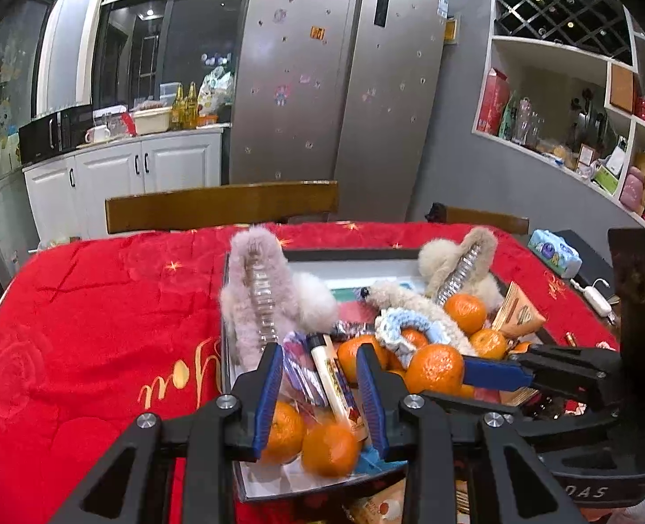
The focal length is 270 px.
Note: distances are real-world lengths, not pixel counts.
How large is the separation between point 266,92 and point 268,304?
0.97 meters

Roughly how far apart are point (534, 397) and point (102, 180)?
1734 mm

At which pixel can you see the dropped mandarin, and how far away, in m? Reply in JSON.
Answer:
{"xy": [329, 449], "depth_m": 0.113}

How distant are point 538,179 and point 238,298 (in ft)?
3.50

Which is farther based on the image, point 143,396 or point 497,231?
point 497,231

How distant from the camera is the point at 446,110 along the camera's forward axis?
1.07 m

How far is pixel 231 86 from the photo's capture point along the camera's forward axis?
47.09 inches

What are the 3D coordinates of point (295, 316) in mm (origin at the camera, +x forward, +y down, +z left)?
(183, 37, 18)

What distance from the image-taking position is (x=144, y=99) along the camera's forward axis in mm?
1257

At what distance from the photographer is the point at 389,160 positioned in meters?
1.19

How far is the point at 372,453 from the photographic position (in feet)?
0.45

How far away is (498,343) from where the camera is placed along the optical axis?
0.636 feet

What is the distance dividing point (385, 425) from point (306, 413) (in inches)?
3.63

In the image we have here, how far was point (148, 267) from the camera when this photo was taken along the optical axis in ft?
0.89

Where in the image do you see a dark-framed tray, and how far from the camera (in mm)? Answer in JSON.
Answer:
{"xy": [318, 254], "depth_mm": 278}

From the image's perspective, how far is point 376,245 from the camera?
14.95 inches

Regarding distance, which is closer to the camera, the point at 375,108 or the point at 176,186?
the point at 375,108

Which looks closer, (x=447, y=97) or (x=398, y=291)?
(x=398, y=291)

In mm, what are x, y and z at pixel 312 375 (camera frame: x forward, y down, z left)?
(161, 71, 6)
